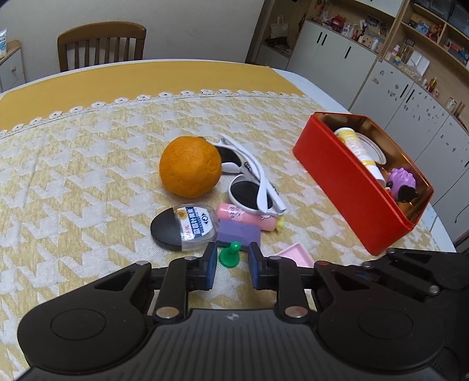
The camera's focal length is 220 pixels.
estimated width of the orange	5.0 cm
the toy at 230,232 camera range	16.5 cm
